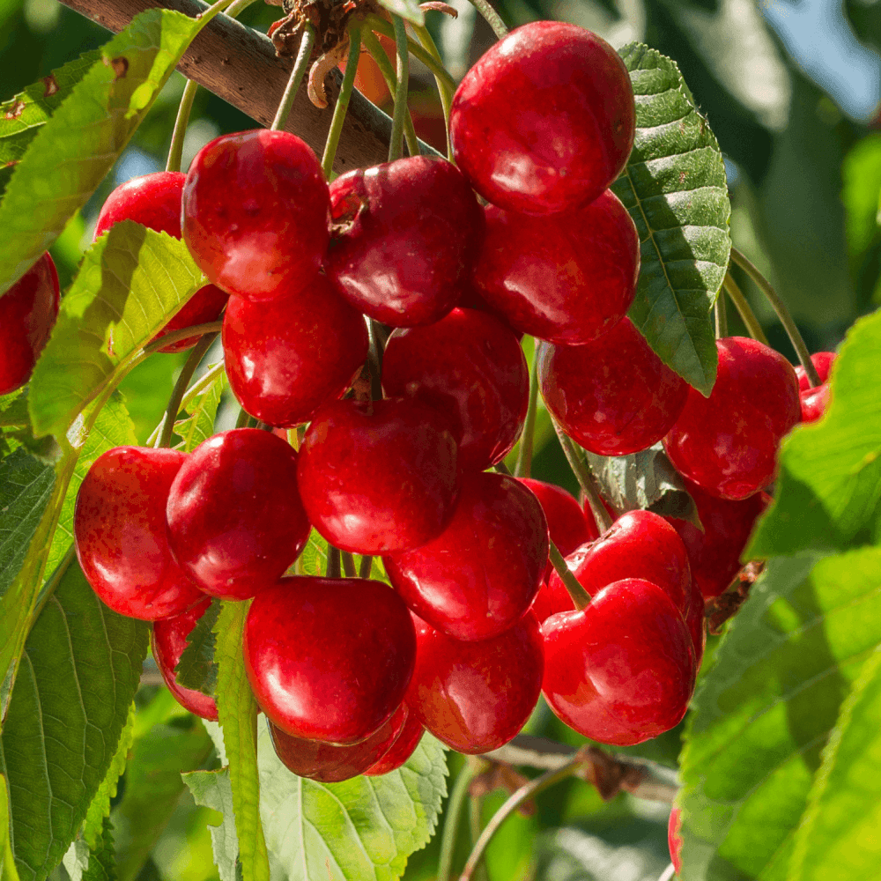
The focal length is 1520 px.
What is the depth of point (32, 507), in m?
0.206
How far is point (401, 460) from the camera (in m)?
0.173
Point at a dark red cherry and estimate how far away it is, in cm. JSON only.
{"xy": [544, 118], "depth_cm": 17.2}
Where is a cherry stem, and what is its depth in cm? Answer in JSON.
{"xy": [781, 314], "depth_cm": 24.4}
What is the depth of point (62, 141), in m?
0.172
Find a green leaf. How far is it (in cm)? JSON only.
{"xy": [675, 218], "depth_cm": 19.9}
